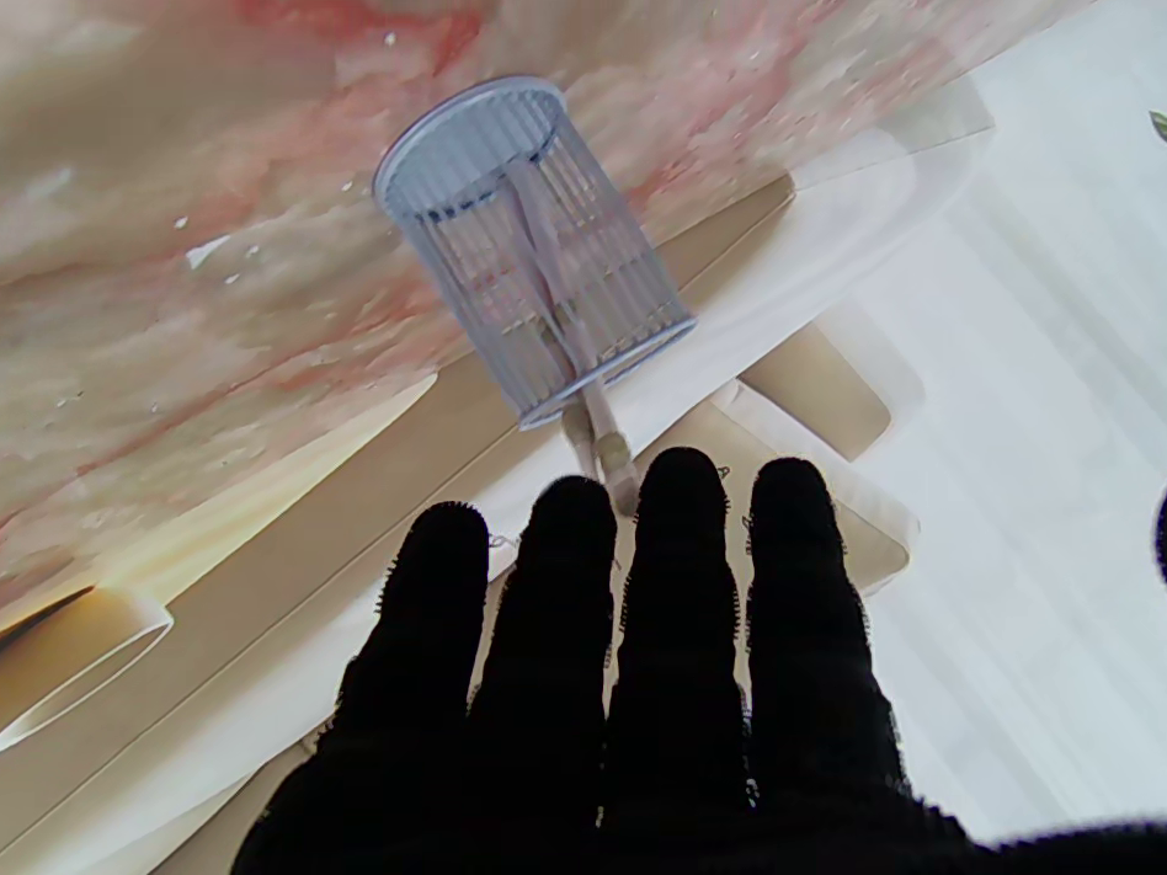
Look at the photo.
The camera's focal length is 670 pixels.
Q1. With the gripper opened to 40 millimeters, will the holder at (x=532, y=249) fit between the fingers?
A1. no

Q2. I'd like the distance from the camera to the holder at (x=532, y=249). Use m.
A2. It's about 0.257 meters away.

